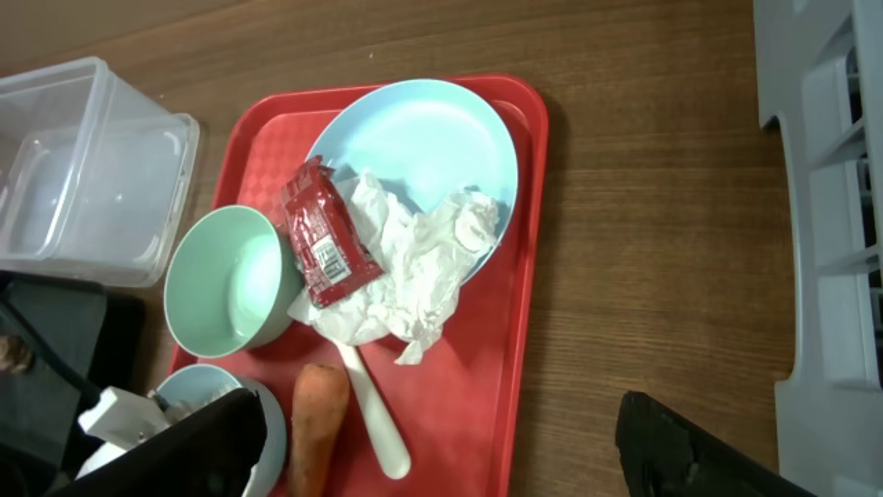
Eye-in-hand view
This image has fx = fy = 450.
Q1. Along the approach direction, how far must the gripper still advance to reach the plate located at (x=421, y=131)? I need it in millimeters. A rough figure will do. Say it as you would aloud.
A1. Two hundred ninety-six millimetres.

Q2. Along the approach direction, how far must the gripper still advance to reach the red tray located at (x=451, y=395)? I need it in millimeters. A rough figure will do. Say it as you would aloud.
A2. One hundred sixty-three millimetres.

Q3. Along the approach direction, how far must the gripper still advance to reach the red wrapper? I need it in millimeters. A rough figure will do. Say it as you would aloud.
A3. Two hundred eleven millimetres.

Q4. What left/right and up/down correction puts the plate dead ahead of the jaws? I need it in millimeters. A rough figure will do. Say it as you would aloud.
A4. Fifteen millimetres to the left, six millimetres up.

